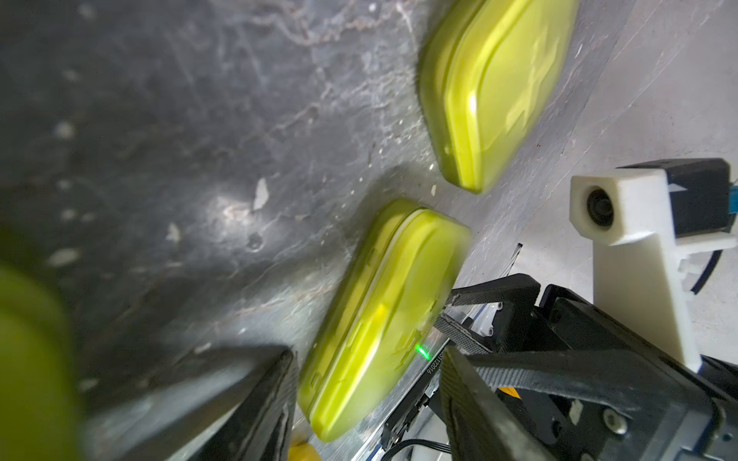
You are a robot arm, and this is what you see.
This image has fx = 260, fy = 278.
Horizontally, the cross-marked lid at pixel (496,53) is offset from the gripper to the right.
The axial distance from the jaws to the cross-marked lid at pixel (496,53) is 2cm.
